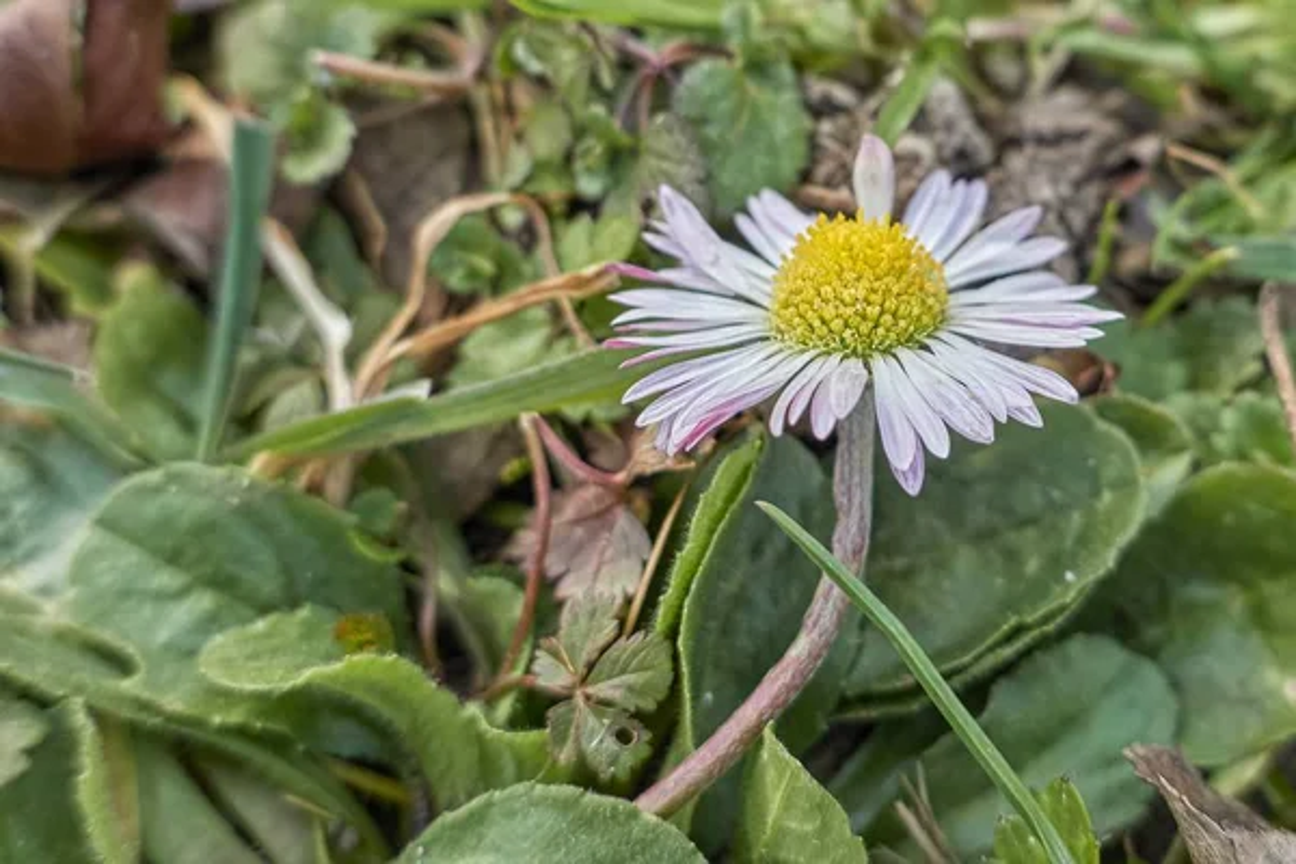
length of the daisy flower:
2.3 centimeters
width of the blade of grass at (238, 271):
0.2 centimeters
